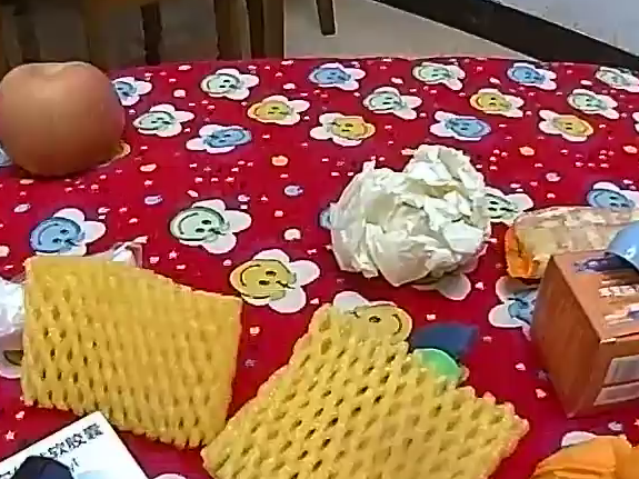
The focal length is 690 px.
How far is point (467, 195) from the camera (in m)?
0.286
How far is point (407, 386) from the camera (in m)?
0.223
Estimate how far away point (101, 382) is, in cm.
22.5
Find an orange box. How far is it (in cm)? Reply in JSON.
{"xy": [612, 331], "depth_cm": 22.2}
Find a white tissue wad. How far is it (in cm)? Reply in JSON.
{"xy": [416, 221], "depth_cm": 27.8}
